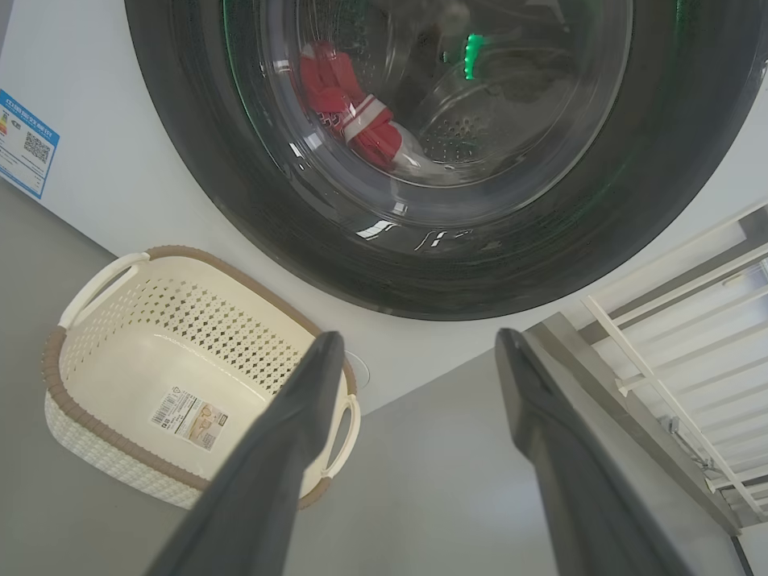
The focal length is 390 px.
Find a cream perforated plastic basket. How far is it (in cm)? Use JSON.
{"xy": [176, 345], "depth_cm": 52.3}
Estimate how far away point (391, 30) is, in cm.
39.2
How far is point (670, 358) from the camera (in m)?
1.70
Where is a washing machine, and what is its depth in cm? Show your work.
Location: (437, 155)
Endpoints: (41, 203), (754, 203)
Span in the image = 754 - 41 = 713 px
Physical span ≈ 79.8 cm
Depth = focal length × physical span / span in the image = 390 × 79.8 / 713 = 43.6 cm
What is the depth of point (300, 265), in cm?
41.7
